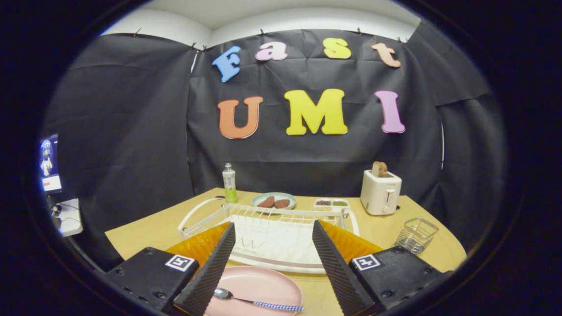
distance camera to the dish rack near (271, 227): 46.3 centimetres.
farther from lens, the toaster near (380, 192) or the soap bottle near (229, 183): The soap bottle.
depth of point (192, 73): 91.8 centimetres.
